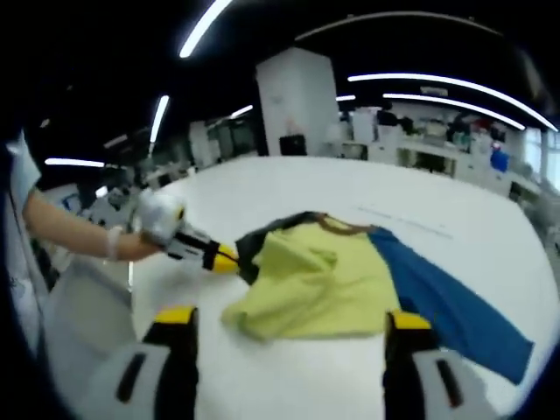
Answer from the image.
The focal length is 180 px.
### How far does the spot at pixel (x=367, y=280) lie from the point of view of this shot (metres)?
Approx. 0.251 metres

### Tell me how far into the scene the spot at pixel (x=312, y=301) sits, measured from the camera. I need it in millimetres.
Approx. 225 millimetres

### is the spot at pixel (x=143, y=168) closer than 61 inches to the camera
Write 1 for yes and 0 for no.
0

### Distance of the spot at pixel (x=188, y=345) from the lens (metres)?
Approx. 0.066 metres

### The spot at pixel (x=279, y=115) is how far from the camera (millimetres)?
Approx. 2631 millimetres

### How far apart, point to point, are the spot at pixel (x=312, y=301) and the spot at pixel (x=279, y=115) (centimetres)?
Approx. 308.2 centimetres

